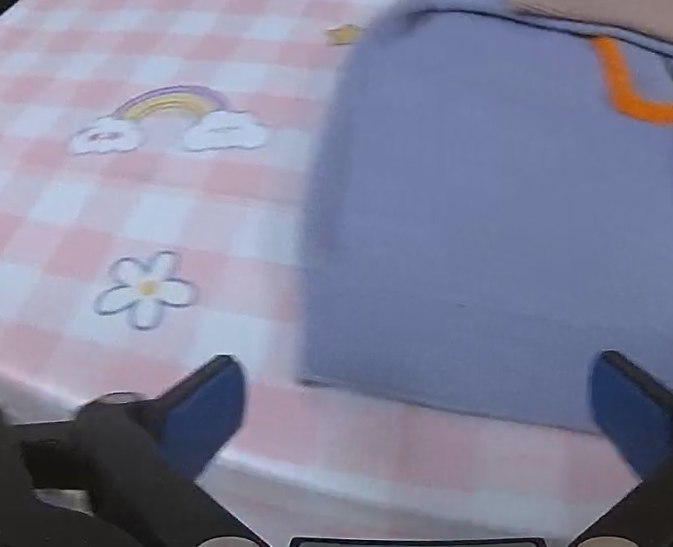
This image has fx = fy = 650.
- I'm trying to figure out if point (478, 203) or point (560, 325) is closer to the camera. Which?
- point (560, 325)
- Depth to point (321, 212), please. Roughly is fine.
- 26 cm
- What is the depth value of point (242, 150)? Roughly is fine.
- 29 cm
- How long would a straight line from point (560, 325) to point (452, 197) be? Roughly is fine.
- 7 cm
